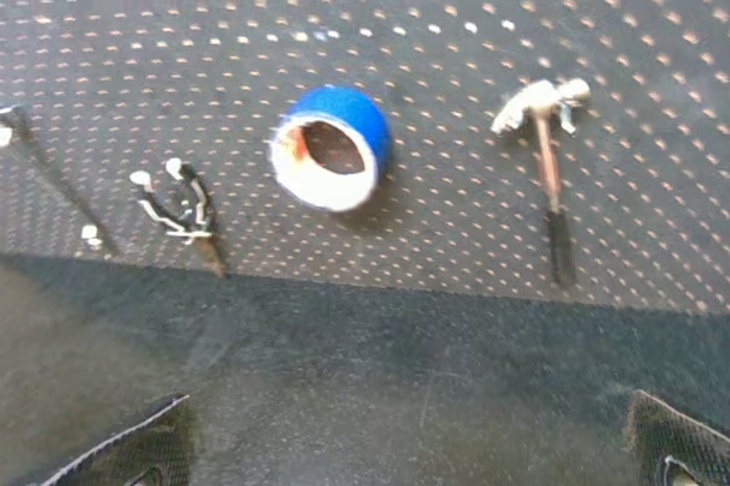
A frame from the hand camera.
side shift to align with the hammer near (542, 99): 90 mm right
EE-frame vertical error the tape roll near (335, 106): 10 mm up
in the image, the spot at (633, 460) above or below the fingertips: below
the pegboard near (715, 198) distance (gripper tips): 366 mm
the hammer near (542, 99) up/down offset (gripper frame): 16 mm up
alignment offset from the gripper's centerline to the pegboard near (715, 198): 235 mm right, then 57 mm down
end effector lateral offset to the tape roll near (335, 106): 63 mm left
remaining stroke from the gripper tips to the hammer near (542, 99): 282 mm
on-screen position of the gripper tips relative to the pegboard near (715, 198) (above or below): below
